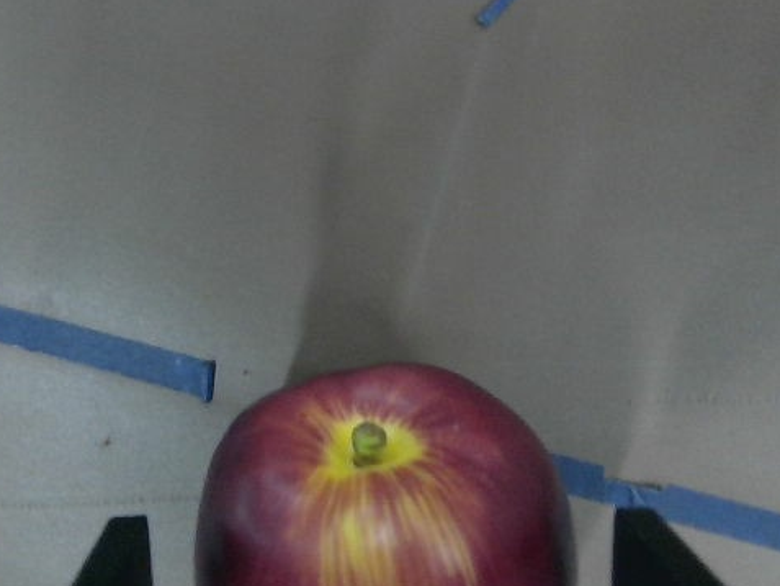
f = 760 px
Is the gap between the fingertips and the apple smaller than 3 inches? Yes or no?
Yes

